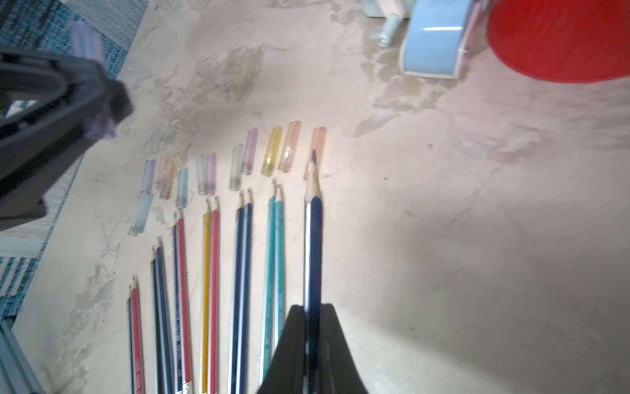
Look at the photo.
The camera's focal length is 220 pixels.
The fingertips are eight centimetres off the work surface.
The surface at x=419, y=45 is four centimetres above the work surface.
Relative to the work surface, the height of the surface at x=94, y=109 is fourteen centimetres.
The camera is seventeen centimetres above the work surface.
